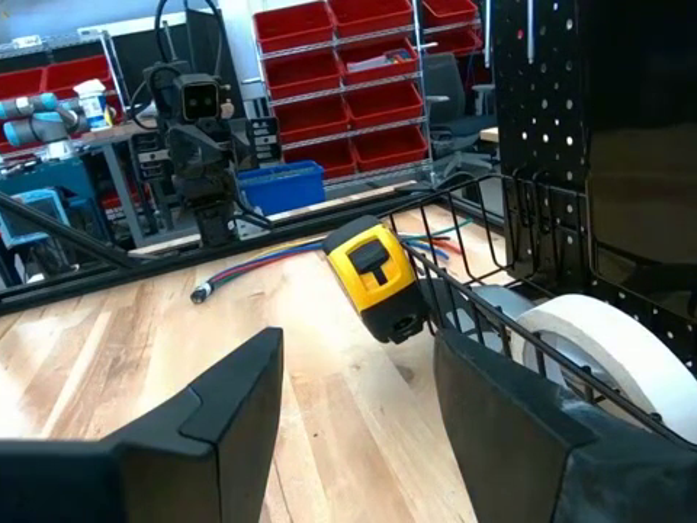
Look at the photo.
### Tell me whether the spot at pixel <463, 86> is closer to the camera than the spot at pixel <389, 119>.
no

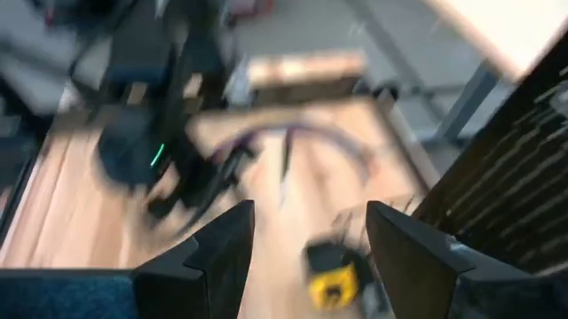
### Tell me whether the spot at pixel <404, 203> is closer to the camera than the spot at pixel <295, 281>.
no

